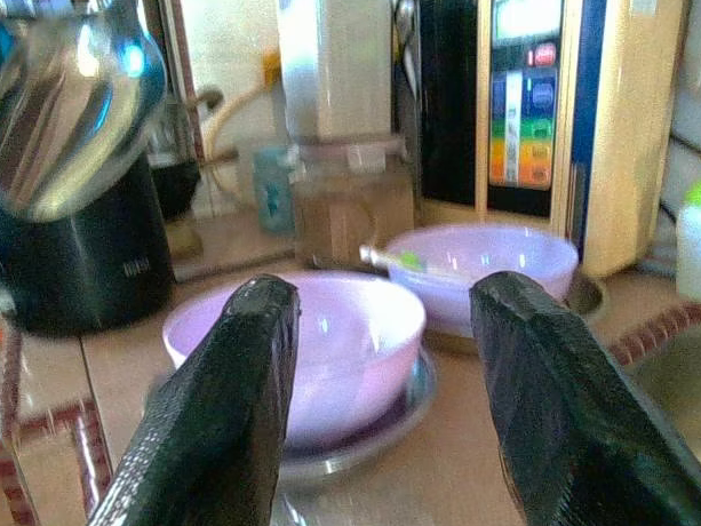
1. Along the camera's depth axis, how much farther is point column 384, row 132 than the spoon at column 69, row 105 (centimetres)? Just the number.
13.8
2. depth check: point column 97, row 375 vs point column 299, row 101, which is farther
point column 299, row 101
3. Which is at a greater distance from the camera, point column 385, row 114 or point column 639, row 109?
point column 385, row 114
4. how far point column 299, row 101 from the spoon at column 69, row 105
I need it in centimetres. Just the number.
20.9
